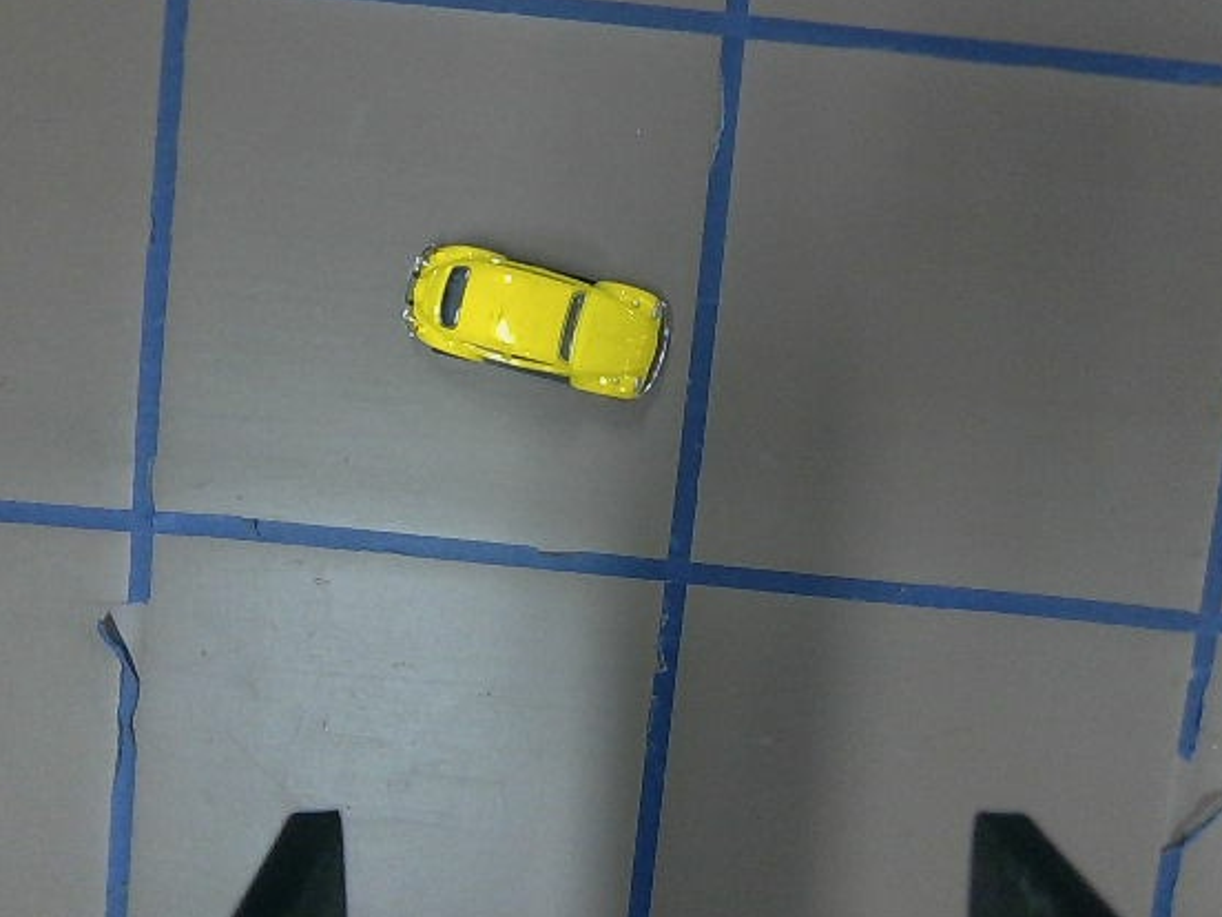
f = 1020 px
Measure the width of the yellow beetle car from the image. In cm, please. Answer in JSON.

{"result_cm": 4.1}

How far does the yellow beetle car extend at its longest? In cm, please. Answer in JSON.

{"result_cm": 11.3}

